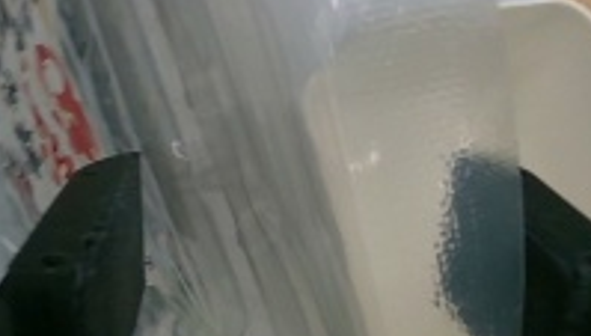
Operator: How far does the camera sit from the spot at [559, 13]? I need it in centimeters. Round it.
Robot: 31 cm
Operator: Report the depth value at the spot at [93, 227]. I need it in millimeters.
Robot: 78 mm
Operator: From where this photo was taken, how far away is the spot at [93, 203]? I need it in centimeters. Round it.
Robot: 8 cm
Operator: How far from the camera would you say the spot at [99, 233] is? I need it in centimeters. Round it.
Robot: 8 cm
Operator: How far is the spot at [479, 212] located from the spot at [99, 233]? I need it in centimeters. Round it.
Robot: 5 cm
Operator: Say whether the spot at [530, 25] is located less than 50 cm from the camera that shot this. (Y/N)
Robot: Y
